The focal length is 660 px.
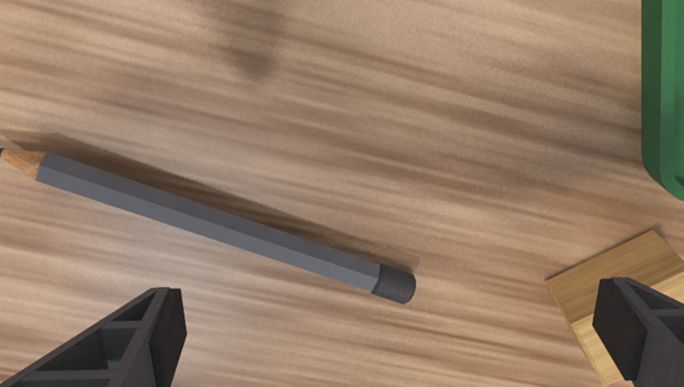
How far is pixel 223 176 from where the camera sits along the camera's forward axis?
173mm

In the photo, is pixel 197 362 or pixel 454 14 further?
pixel 197 362

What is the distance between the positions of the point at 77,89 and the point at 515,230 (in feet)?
0.399

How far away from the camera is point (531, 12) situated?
159 millimetres

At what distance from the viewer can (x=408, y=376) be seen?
20.6 cm

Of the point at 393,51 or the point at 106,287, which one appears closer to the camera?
the point at 393,51

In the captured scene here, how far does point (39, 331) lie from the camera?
0.629ft

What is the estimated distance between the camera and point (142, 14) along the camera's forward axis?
6.09 inches

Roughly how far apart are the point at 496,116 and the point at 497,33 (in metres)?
0.021

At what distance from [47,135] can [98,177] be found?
0.056 feet

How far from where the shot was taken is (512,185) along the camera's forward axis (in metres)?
0.179

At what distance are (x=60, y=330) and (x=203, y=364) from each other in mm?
43

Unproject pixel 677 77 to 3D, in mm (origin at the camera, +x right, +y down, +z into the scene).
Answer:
(84, -29, 165)

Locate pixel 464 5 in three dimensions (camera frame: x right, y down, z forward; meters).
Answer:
(0.029, -0.045, 0.157)

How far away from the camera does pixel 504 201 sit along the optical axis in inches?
7.12

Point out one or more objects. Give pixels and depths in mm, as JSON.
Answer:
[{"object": "block", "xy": [618, 261], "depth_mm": 183}, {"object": "pencil", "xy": [211, 222], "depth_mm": 170}]

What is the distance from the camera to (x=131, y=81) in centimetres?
16.1
